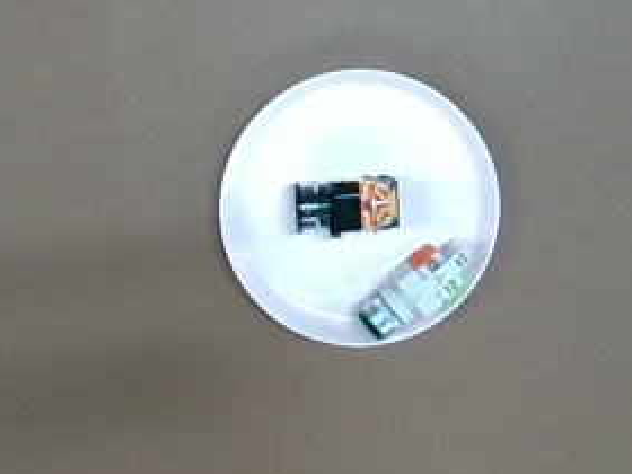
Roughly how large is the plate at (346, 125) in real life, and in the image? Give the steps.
True size ≈ 19.0 cm
Edge pixels: (220, 208), (499, 208)
Size in pixels = 499 - 220 = 279 px
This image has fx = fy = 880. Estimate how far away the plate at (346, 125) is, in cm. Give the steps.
Distance from the camera = focal length * true size / size in pixels = 880 * 19.0 / 279 = 59.9 cm
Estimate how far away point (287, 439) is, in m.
0.62
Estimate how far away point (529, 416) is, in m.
0.61
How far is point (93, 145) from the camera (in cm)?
60.4
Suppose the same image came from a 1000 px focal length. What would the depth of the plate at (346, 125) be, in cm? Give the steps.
Distance from the camera = focal length * true size / size in pixels = 1000 * 19.0 / 279 = 68.1 cm
